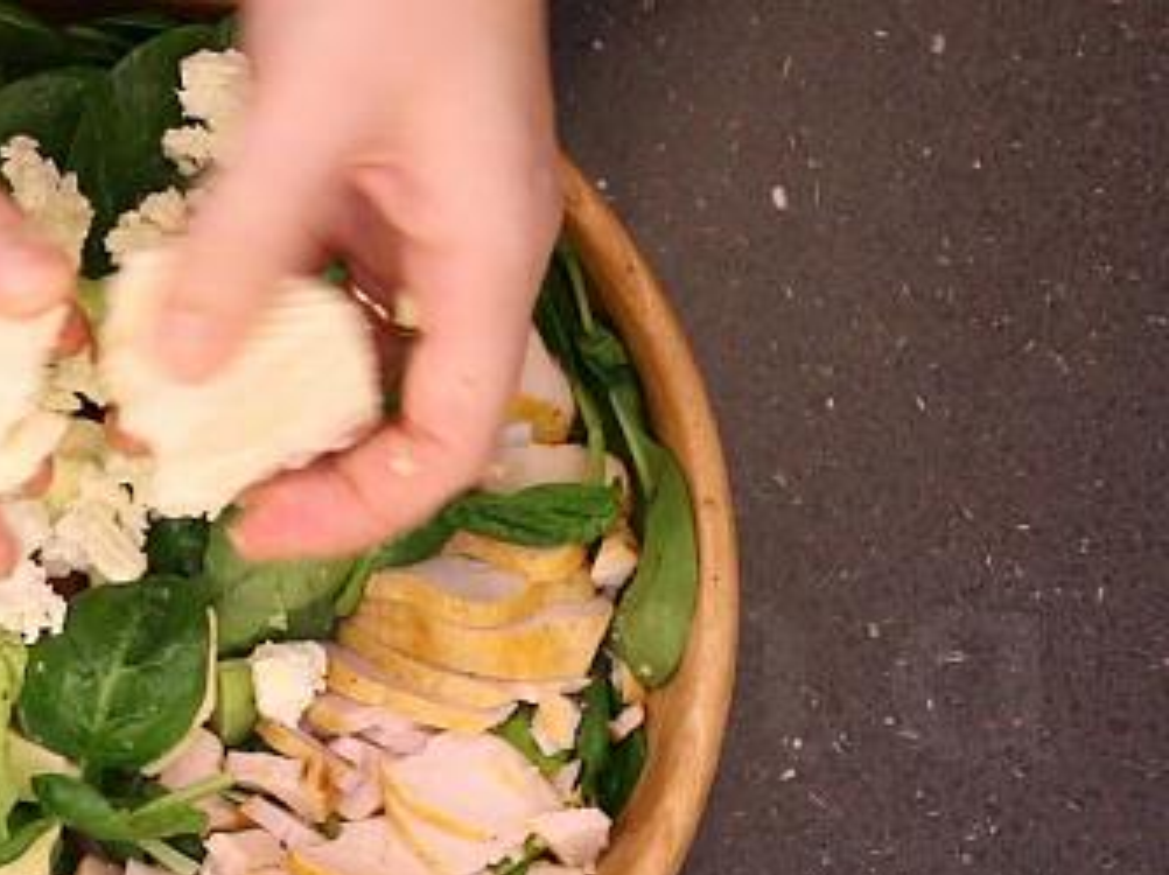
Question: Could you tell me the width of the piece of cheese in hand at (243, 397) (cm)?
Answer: 5.4 centimeters

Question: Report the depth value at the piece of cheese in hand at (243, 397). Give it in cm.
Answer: 79.5 centimeters

